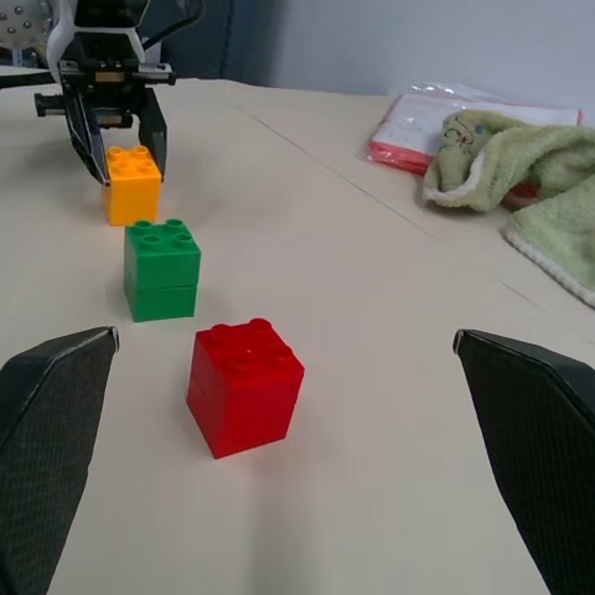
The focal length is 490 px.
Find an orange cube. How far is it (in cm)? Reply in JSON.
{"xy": [135, 179], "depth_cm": 29.9}
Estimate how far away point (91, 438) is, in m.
0.088
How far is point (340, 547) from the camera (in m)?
0.163
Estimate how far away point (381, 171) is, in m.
0.526
